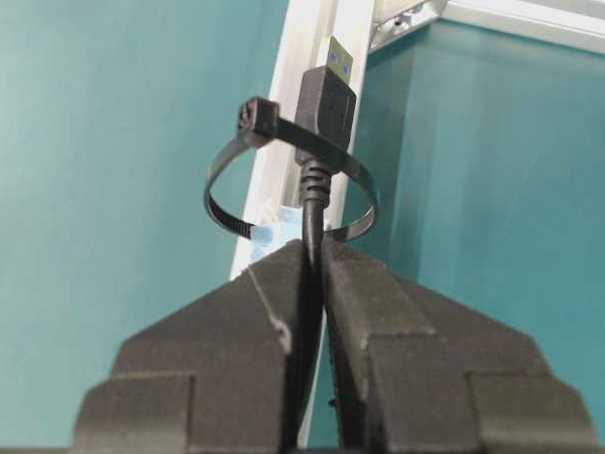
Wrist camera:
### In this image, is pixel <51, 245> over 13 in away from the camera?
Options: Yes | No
No

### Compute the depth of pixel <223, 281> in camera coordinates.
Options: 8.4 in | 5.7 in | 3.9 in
8.4 in

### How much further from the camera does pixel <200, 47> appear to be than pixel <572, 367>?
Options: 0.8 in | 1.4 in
1.4 in

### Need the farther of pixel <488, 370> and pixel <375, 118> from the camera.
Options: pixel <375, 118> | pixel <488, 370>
pixel <375, 118>

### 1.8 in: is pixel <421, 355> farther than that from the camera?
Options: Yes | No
Yes

